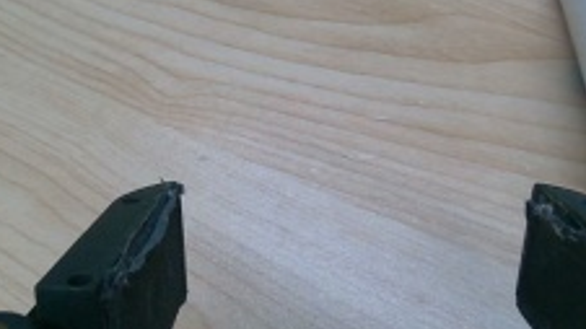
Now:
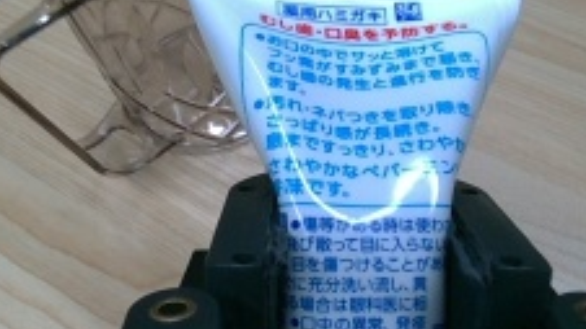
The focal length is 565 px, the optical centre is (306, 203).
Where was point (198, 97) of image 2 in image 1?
out of view
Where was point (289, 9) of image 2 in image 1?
out of view
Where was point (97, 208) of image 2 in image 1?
out of view
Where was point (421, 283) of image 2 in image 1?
out of view
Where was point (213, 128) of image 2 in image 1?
out of view
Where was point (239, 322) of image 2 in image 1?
on the gripper
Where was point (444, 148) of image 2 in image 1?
out of view
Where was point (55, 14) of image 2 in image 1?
out of view
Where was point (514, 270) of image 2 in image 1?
on the gripper
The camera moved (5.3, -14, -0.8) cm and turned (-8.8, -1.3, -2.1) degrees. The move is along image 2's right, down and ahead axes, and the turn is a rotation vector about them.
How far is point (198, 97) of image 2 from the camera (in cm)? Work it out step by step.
Match in image 1: out of view, so can't triangulate
Depth ≈ 19.2 cm
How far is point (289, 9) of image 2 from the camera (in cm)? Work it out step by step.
Match in image 1: out of view, so can't triangulate
Depth ≈ 8.8 cm
